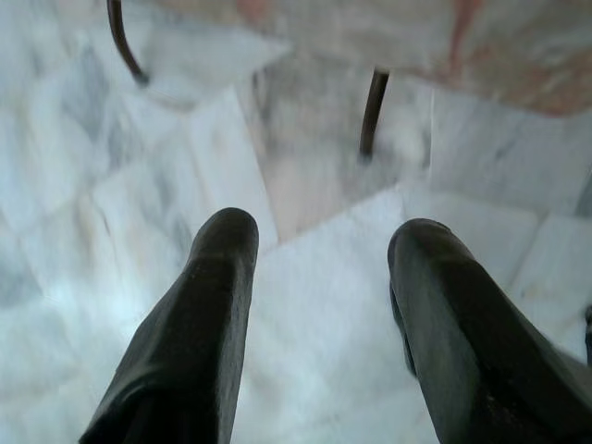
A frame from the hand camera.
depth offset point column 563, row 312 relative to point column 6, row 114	-297 mm
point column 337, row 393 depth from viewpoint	630 mm
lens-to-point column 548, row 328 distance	553 mm
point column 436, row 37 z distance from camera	298 mm
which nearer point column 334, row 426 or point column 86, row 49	point column 334, row 426
